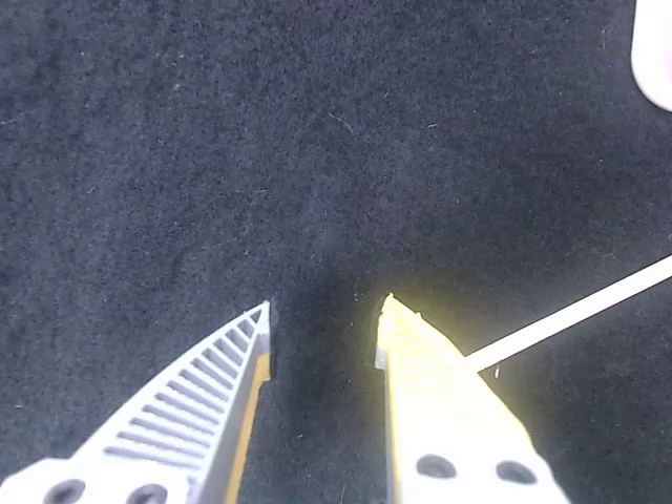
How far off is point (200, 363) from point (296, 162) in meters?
0.072

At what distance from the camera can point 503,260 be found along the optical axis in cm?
15.7

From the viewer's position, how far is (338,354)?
0.150 m

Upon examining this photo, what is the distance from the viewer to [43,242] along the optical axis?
14.5 centimetres

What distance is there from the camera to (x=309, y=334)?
0.149 meters

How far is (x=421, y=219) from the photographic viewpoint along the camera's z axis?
155 millimetres

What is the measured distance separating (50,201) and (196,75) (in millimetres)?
59

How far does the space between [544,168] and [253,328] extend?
0.110m

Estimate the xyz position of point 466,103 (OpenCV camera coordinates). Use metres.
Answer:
(0.047, -0.047, 0.160)

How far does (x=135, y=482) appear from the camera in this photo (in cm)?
7.4

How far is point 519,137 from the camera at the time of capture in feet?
0.526

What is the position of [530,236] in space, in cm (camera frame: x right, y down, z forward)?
(6.8, -0.3, 15.8)

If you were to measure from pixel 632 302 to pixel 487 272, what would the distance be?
5.1 centimetres

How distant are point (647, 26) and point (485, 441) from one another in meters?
0.164

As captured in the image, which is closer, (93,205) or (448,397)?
(448,397)

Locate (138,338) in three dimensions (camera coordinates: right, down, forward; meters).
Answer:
(-0.056, 0.028, 0.144)

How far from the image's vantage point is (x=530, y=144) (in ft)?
0.527

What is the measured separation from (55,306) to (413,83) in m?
0.132

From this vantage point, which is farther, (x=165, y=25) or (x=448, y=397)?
(x=165, y=25)

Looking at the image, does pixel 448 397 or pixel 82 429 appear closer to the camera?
pixel 448 397

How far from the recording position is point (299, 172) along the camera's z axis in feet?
0.501
